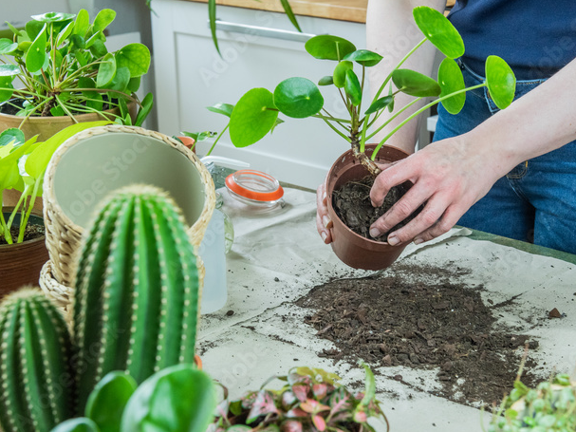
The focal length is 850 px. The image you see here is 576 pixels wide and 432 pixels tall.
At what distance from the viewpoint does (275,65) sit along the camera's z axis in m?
2.48

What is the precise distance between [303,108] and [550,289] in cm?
41

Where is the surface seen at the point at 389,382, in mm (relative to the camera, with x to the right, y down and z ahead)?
(102, 167, 847)

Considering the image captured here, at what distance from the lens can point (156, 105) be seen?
2.93 metres

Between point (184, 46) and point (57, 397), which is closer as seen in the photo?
point (57, 397)

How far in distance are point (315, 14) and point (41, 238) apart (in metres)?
1.54

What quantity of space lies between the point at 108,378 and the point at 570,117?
78 cm

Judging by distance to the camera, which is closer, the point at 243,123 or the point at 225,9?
the point at 243,123

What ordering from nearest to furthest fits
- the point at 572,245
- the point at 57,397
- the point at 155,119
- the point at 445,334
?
the point at 57,397 → the point at 445,334 → the point at 572,245 → the point at 155,119

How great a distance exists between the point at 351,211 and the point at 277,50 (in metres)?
1.57

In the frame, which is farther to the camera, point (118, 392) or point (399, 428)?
point (399, 428)

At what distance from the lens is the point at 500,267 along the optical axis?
1.11 metres

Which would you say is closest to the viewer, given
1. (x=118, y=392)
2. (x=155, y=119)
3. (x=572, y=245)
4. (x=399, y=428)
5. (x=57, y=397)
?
(x=118, y=392)

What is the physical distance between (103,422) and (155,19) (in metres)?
2.49

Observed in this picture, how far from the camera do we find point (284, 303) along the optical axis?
3.38 ft

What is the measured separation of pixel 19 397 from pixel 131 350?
72 mm

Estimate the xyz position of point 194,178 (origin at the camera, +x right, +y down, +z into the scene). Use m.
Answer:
(-0.09, -0.04, 0.84)

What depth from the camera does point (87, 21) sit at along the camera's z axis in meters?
1.11

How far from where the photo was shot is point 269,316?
1.00 metres

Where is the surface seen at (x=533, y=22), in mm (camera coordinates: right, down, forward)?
(363, -286, 1241)

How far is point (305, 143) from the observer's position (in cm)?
252

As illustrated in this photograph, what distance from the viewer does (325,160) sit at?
8.16ft

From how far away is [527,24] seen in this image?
49.1 inches
